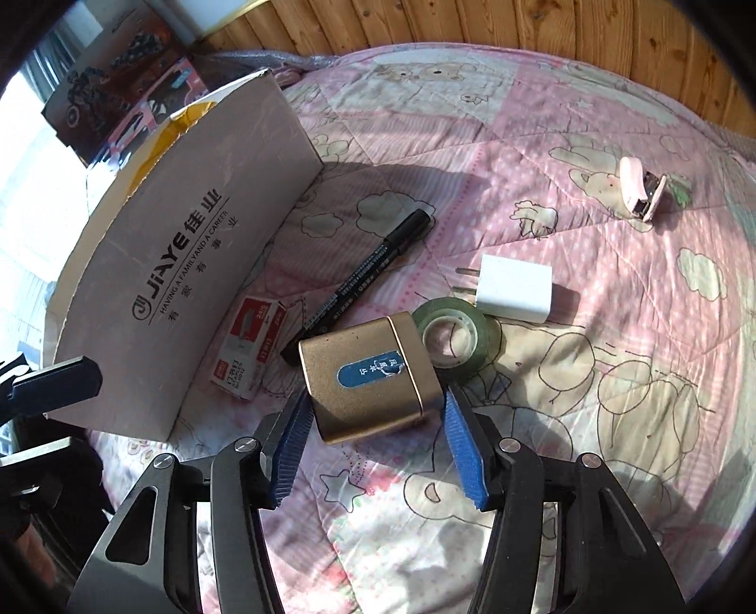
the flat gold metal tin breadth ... 5 centimeters
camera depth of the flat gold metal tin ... 11 centimeters
